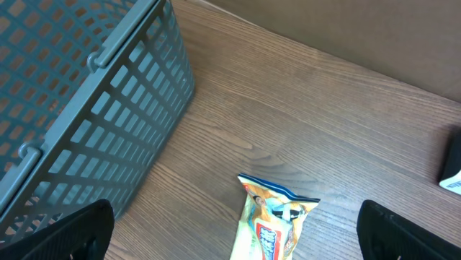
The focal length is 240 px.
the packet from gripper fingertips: 11.0 inches
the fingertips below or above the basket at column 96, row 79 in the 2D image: below
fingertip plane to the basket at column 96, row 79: 5.8 inches
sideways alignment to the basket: 5.0 inches to the left
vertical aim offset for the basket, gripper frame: 0.7 inches up
